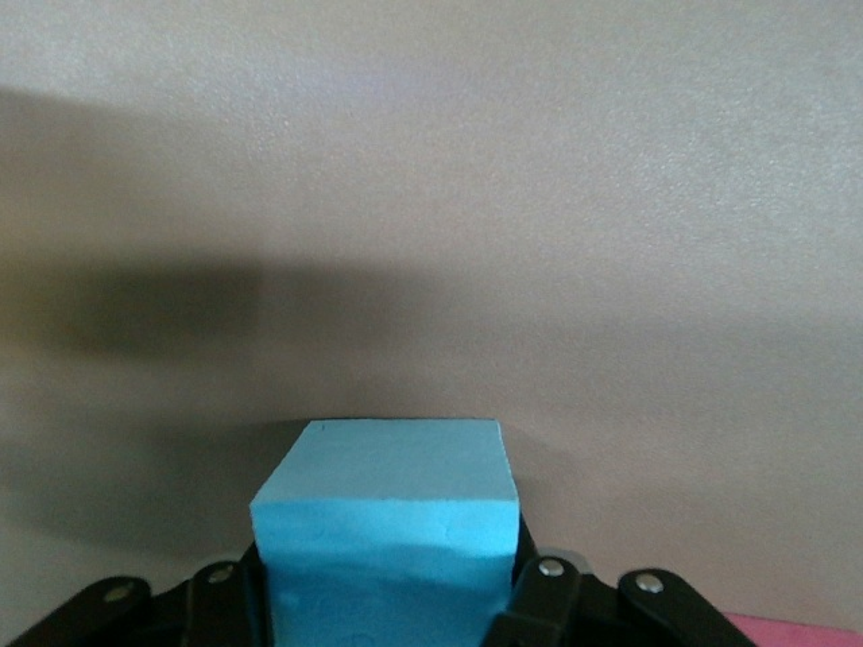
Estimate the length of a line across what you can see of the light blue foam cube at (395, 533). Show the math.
True span ≈ 5.7 cm
Edge pixels: (255, 533), (517, 533)
Apparent span = 517 - 255 = 262 px
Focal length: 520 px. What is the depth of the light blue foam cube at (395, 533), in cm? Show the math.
Distance from the camera = focal length · true span / apparent span = 520 · 5.7 / 262 = 11.3 cm
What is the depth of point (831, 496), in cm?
16.6
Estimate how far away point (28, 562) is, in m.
0.193
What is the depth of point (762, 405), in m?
0.163
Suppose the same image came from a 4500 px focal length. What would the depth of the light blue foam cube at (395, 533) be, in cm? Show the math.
Distance from the camera = focal length · true span / apparent span = 4500 · 5.7 / 262 = 97.9 cm
